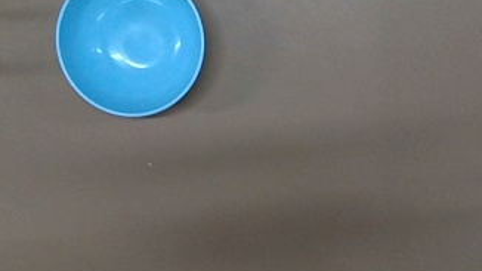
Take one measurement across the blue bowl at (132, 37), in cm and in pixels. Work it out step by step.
Physical size ≈ 13.4 cm
Edges: (56, 41), (203, 41)
Apparent size = 203 - 56 = 147 px
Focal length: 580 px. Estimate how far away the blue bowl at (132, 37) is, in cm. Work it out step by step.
Distance = focal length · physical size / apparent size = 580 · 13.4 / 147 = 52.9 cm
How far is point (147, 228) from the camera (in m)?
0.603
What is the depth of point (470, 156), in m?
0.576
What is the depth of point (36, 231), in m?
0.608
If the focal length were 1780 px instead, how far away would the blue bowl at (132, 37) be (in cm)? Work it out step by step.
Distance = focal length · physical size / apparent size = 1780 · 13.4 / 147 = 162.3 cm
